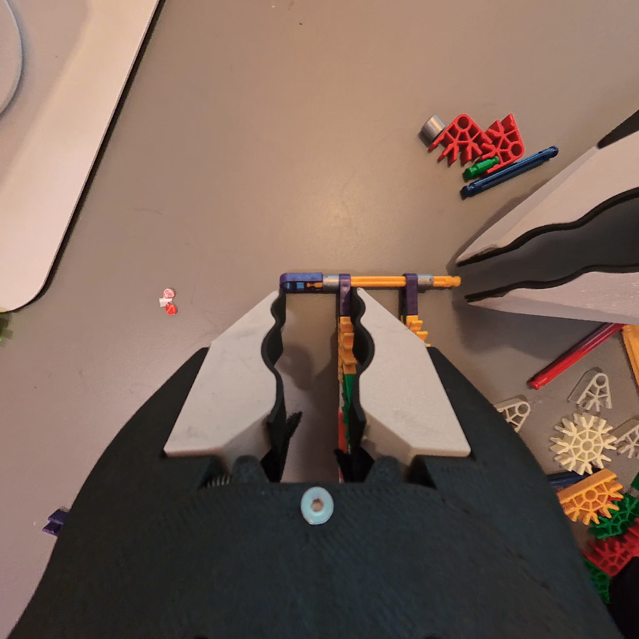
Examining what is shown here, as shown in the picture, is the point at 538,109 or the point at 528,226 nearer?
the point at 528,226

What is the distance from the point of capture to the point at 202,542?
0.045 metres

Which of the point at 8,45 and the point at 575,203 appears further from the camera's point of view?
the point at 8,45

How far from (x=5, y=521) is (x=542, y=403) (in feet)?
1.087

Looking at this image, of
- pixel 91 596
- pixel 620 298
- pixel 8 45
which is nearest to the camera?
pixel 91 596

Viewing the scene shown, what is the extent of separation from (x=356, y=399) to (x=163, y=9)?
0.212 m

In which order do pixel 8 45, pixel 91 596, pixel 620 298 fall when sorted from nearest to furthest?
pixel 91 596, pixel 620 298, pixel 8 45

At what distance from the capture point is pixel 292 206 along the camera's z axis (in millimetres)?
150

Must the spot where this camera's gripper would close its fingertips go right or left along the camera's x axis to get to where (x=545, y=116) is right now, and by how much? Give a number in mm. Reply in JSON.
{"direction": "right", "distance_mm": 128}

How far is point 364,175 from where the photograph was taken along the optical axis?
150mm

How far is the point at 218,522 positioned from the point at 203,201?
0.150 meters

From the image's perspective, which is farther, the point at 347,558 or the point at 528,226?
the point at 528,226

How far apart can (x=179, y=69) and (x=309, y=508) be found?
203 mm

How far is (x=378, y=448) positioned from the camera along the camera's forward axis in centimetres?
6.9

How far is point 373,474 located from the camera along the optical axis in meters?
0.057

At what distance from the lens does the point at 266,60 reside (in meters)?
0.142

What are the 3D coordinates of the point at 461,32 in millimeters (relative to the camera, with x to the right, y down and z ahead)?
(77, -156, 145)

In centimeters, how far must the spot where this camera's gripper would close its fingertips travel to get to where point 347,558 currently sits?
12.1

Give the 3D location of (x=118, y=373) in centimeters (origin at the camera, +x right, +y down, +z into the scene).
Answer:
(-11.5, 3.1, 15.4)

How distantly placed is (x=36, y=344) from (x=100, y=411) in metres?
0.051

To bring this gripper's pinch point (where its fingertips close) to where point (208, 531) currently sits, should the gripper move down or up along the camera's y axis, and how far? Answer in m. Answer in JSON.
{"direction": "down", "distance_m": 0.052}

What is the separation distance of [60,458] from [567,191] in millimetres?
286

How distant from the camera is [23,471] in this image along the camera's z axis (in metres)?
0.156

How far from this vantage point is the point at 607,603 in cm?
17.6

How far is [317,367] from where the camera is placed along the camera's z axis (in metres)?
0.159

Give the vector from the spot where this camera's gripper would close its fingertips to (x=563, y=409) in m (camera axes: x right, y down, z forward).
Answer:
(0.153, 0.072, 0.017)

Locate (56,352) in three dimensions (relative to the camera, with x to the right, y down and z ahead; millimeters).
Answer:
(-148, 19, 151)
